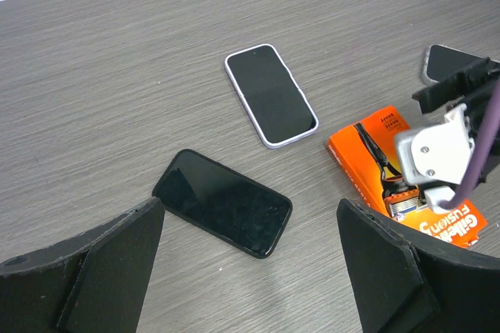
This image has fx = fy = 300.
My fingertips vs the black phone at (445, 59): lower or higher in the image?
In the image, the fingertips appear lower than the black phone at (445, 59).
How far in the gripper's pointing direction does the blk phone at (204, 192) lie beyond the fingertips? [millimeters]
Estimated 117 millimetres.
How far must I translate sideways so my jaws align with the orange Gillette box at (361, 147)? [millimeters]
It comes to 125 millimetres right.
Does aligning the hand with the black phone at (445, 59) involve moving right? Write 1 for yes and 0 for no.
1
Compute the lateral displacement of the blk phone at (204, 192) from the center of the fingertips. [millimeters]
Close to 60 millimetres left.
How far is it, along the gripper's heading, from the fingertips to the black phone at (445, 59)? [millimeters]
About 318 millimetres.
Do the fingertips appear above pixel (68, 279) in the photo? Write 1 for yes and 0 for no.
1.
